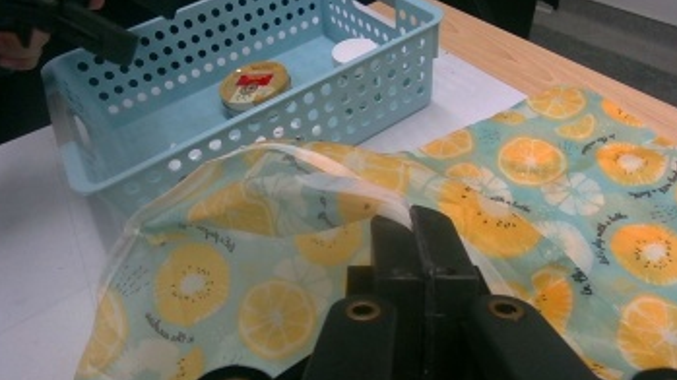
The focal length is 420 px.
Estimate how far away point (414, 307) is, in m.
0.083
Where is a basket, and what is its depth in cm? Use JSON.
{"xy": [142, 123], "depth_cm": 43.1}
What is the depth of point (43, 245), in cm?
34.4
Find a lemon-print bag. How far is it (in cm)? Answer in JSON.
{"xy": [613, 231], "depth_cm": 27.8}
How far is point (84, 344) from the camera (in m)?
0.282
